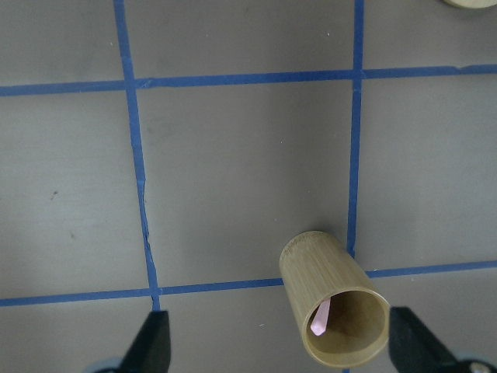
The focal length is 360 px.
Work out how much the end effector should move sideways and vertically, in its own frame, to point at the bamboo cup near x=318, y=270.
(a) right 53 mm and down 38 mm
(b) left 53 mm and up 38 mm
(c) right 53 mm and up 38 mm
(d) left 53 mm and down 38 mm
(a) right 53 mm and down 38 mm

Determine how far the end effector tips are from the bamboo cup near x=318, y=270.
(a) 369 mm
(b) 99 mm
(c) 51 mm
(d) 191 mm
(d) 191 mm

